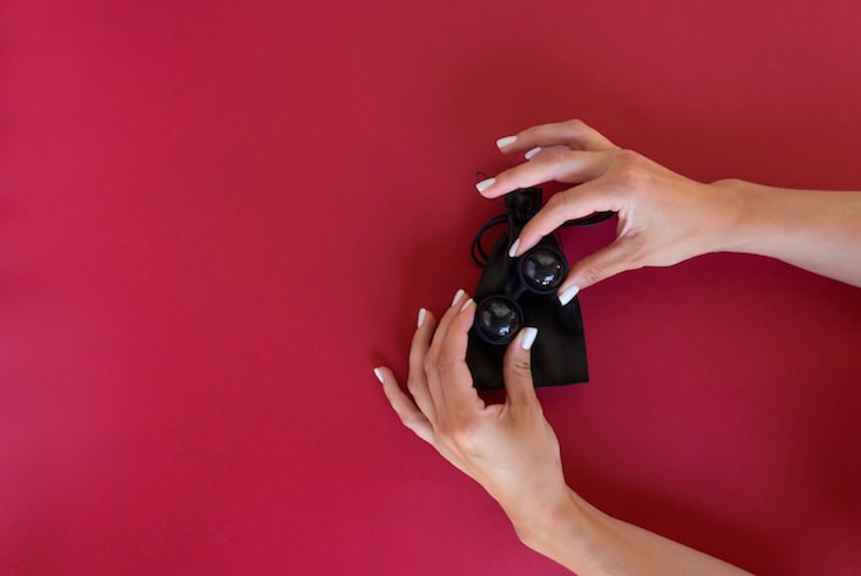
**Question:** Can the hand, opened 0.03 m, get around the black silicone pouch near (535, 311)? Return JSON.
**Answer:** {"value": false}

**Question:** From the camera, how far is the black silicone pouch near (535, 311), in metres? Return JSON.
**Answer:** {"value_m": 0.591}

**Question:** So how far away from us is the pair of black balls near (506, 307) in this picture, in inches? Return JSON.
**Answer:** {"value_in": 22.4}

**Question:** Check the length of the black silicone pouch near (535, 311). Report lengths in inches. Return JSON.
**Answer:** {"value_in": 5.3}

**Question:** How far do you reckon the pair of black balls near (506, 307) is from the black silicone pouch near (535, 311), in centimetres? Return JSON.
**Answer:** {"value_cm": 3.0}

